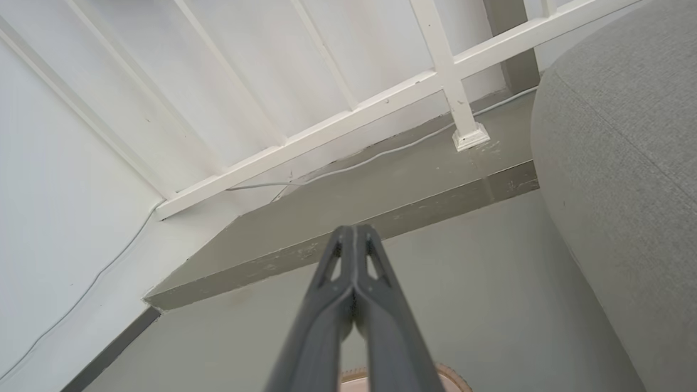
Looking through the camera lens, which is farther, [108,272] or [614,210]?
[108,272]

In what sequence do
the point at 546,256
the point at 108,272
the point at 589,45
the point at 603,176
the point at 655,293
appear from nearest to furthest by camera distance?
1. the point at 655,293
2. the point at 603,176
3. the point at 589,45
4. the point at 546,256
5. the point at 108,272

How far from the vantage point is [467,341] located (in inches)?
20.60

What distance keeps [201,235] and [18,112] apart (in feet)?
1.742

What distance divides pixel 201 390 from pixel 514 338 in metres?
0.631

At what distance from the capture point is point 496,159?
2.270 feet

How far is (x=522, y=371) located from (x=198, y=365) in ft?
2.246

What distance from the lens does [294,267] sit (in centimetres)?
86.4

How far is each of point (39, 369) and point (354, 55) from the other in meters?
1.192

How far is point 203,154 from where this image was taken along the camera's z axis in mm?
886

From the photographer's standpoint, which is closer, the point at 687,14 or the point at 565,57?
the point at 687,14

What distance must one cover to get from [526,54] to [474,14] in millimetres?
159

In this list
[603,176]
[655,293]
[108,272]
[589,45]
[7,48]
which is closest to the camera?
[655,293]

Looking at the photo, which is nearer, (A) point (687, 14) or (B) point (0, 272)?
(A) point (687, 14)

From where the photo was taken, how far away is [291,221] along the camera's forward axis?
921mm

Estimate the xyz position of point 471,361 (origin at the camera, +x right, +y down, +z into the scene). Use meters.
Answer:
(0.177, 0.240, 0.498)

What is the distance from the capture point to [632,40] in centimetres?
31.7

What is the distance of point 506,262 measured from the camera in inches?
23.31

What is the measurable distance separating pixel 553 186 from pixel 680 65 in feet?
0.561

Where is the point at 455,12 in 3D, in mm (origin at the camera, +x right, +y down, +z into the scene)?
(258, -442, 856)

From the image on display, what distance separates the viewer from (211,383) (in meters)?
0.720

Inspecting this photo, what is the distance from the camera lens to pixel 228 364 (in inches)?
29.02

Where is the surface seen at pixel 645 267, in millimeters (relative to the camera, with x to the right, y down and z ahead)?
(205, 50, 238)
